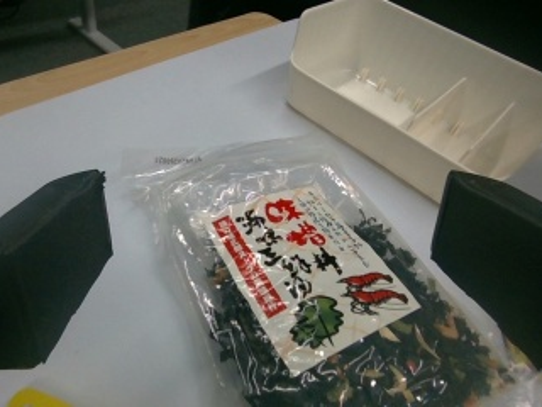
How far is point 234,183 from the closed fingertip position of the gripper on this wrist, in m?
0.203

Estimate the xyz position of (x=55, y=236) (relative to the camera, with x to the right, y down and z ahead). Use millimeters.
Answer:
(-41, 6, 67)

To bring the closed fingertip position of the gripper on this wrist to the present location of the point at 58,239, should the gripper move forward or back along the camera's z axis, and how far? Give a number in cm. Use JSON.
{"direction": "back", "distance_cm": 4.0}

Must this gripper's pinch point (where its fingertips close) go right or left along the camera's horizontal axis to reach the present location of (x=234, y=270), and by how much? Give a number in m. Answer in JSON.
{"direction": "left", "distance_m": 0.021}

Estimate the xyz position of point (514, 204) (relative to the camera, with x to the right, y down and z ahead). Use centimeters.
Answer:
(4.9, 0.0, 7.6)

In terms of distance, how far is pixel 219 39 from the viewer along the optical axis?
0.501 metres

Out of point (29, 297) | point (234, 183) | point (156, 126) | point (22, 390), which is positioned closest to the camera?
point (29, 297)

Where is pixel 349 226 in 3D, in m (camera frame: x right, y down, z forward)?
(0.060, 0.017, 0.285)

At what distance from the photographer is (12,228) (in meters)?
0.062

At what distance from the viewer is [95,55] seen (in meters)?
1.587

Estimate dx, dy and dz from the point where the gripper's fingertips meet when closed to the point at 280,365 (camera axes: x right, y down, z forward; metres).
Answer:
(0.007, 0.089, 0.085)

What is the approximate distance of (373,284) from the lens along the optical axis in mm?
241

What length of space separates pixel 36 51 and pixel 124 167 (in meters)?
1.623

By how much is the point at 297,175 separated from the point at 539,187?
0.270m

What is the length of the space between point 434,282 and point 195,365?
0.171 metres

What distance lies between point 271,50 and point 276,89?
0.311 feet

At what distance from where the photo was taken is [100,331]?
0.678ft

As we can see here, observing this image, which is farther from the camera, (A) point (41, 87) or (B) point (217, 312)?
(A) point (41, 87)

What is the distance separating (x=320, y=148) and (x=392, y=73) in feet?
0.505

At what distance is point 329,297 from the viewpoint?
0.226 m

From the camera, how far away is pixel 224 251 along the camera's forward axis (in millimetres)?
241

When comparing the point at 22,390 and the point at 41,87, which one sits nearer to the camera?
the point at 22,390

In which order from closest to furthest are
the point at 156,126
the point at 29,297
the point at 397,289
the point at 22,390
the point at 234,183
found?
the point at 29,297
the point at 22,390
the point at 397,289
the point at 234,183
the point at 156,126

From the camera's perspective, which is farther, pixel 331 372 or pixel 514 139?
pixel 514 139

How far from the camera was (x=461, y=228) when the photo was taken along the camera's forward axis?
8.7cm

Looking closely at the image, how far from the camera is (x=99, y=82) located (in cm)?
36.9

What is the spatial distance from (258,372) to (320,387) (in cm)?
3.3
